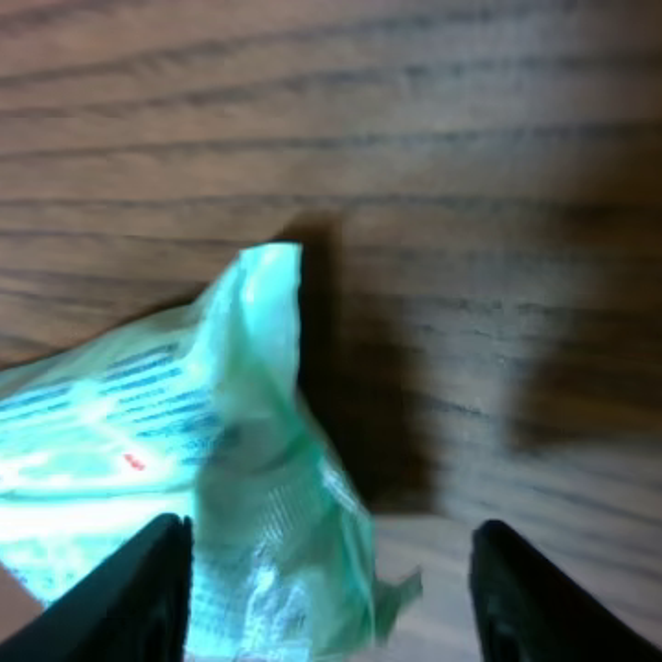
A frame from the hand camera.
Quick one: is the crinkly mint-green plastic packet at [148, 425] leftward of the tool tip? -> yes
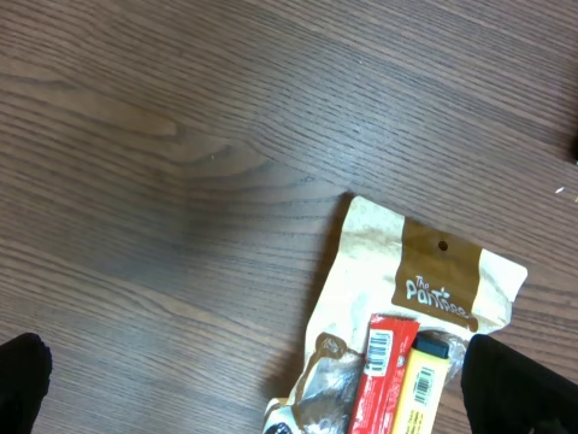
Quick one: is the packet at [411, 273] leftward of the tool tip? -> no
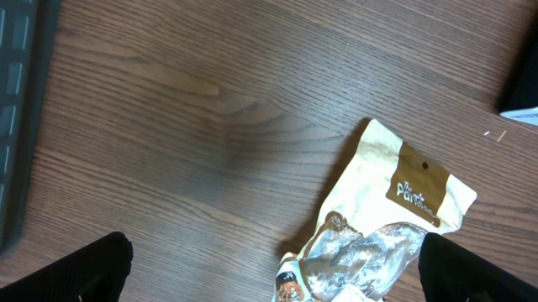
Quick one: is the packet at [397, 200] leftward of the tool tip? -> no
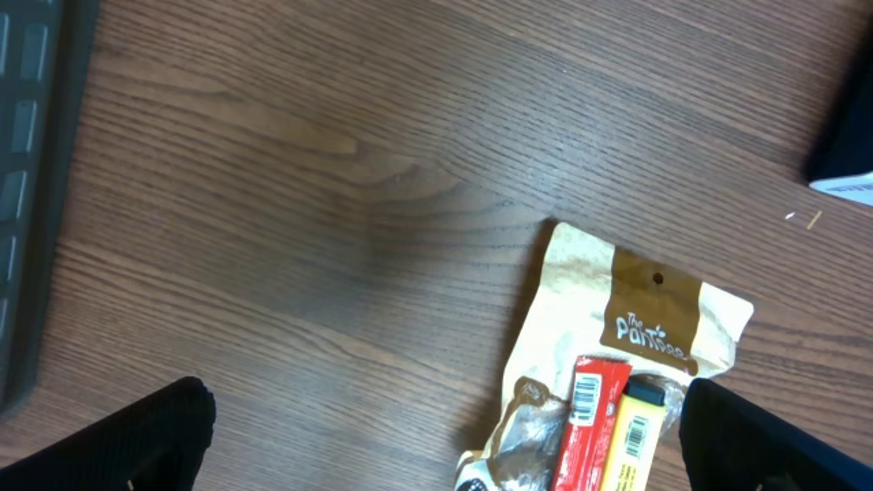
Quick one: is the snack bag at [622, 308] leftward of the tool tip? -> no
